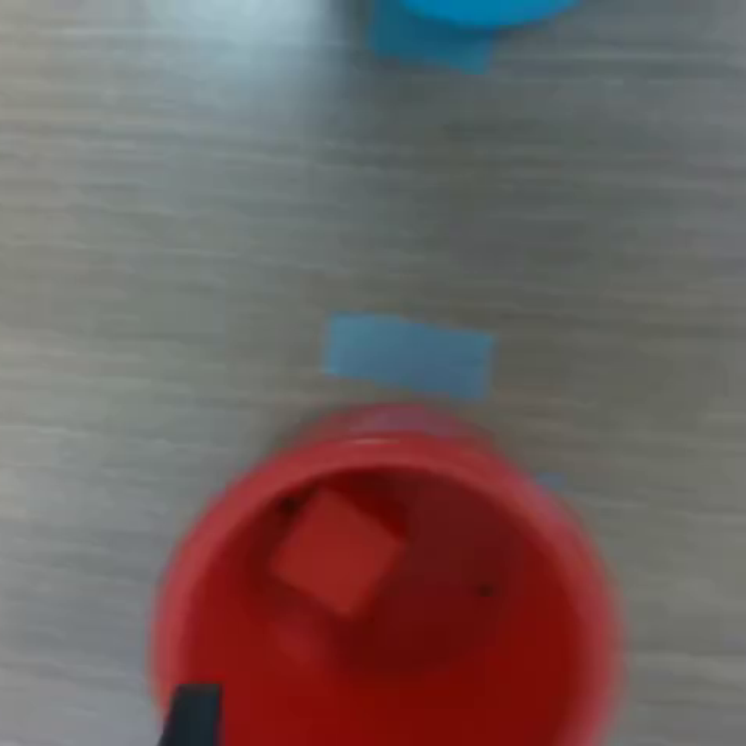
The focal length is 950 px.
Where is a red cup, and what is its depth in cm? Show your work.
Location: (195, 580)
Edges: (165, 575), (603, 575)
Size in pixels = 603 - 165 = 438 px
True size ≈ 8.7 cm
Depth = focal length × true size / size in pixels = 950 × 8.7 / 438 = 18.9 cm
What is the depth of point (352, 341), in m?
0.258
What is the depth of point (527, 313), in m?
0.252
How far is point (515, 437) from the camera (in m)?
0.259
